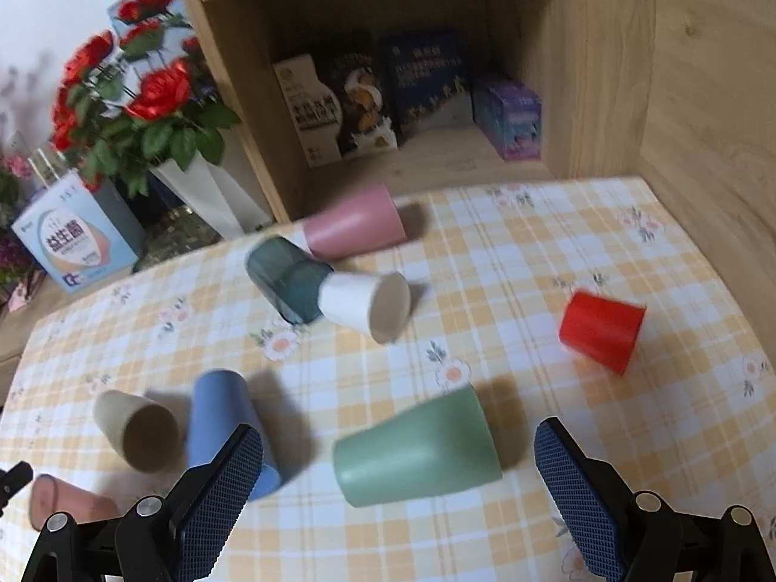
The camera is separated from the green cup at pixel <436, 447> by 216 millimetres.
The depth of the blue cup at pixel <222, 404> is 268 millimetres.
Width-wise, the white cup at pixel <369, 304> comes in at 51 millimetres.
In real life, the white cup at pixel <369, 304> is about 85 millimetres long.
